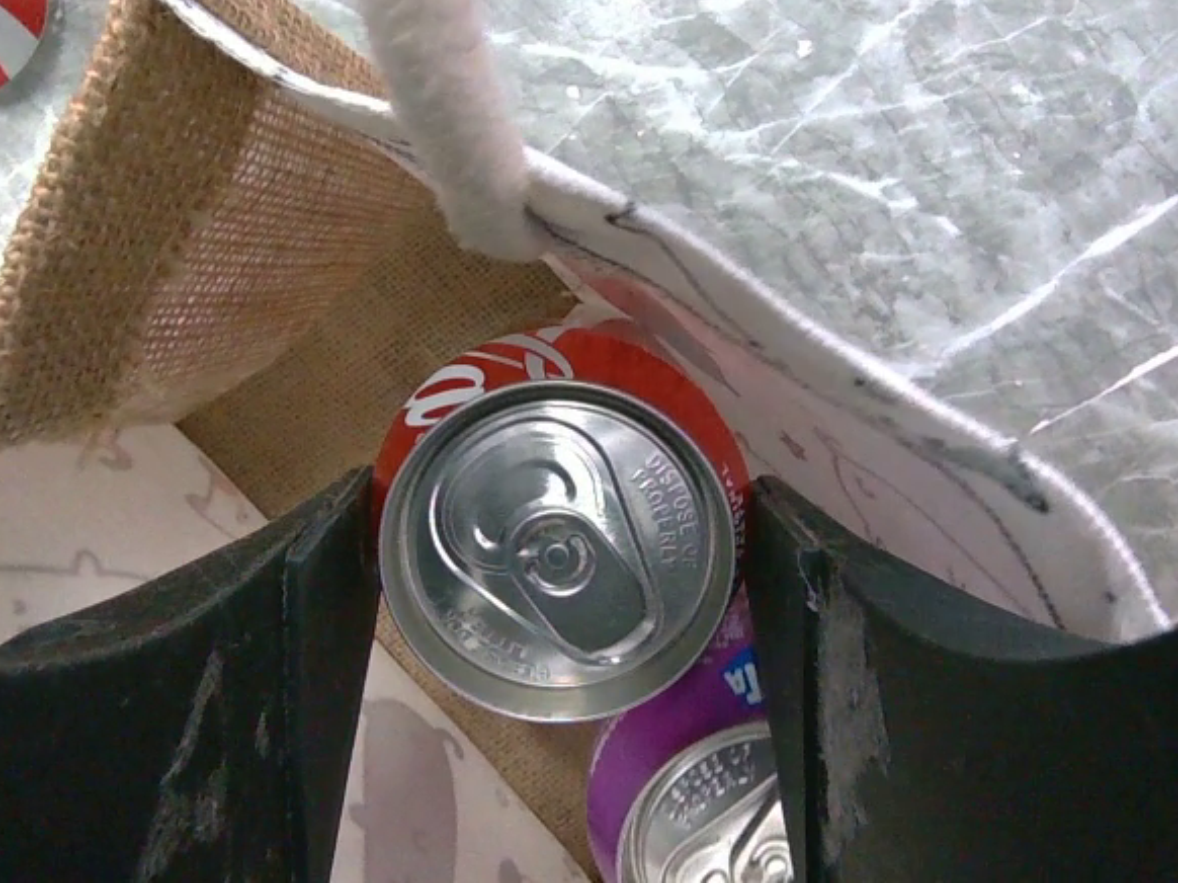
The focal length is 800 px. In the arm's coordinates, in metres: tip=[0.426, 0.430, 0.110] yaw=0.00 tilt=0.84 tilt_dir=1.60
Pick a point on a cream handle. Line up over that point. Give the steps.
Cream handle: at (436, 94)
Spot straight below the gripper: (585, 481)
Gap right in the image ≈ -0.011 m
Gap up in the image ≈ 0.048 m
Image right, in the arm's axes = (cos(yaw), sin(yaw)) = (cos(0.00), sin(0.00)) = (1.000, 0.000)
Image up, in the arm's axes = (-sin(yaw), cos(yaw)) = (0.000, 1.000)
Move = gap right * image right + gap up * image up = -0.011 * (1.000, 0.000) + 0.048 * (0.000, 1.000) = (-0.011, 0.048) m
Target = tip + move = (0.426, 0.430) + (-0.011, 0.048) = (0.415, 0.478) m
Length of the move = sqrt((-0.011)^2 + 0.048^2) = 0.049 m
Lined up to begin with (within 0.02 m)? 0.049 >= 0.02, so no
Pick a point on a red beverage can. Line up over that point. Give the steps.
Red beverage can: at (557, 549)
Spot straight below the gripper: (585, 481)
Gap right in the image ≈ -0.003 m
Gap up in the image ≈ -0.006 m
Image right, in the arm's axes = (cos(yaw), sin(yaw)) = (cos(0.00), sin(0.00)) = (1.000, 0.000)
Image up, in the arm's axes = (-sin(yaw), cos(yaw)) = (0.000, 1.000)
Move = gap right * image right + gap up * image up = -0.003 * (1.000, 0.000) + (-0.006) * (0.000, 1.000) = (-0.003, -0.006) m
Target = tip + move = (0.426, 0.430) + (-0.003, -0.006) = (0.423, 0.424) m
Length of the move = sqrt((-0.003)^2 + (-0.006)^2) = 0.007 m
Lined up to begin with (within 0.02 m)? 0.007 < 0.02, so yes
